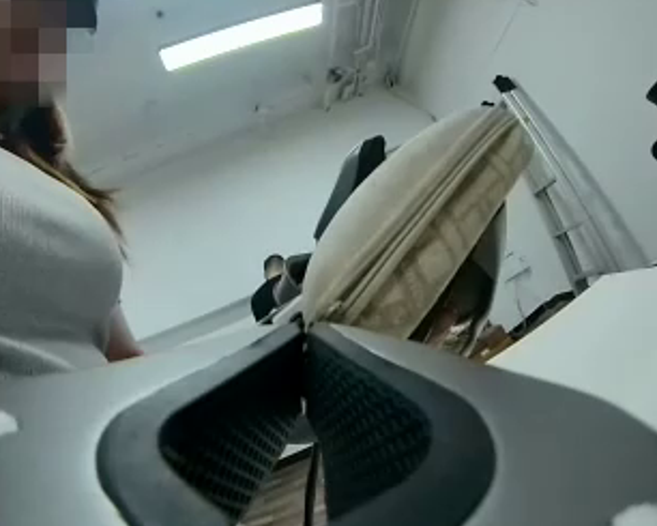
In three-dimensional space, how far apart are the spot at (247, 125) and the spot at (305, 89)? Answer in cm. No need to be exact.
approximately 72 cm
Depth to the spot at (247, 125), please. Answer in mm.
approximately 3061 mm
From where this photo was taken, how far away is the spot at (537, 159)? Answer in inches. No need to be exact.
approximately 82 in
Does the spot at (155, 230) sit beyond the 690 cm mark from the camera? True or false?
false
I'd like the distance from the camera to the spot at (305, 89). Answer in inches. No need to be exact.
approximately 114 in
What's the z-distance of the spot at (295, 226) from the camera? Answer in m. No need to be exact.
approximately 2.83 m
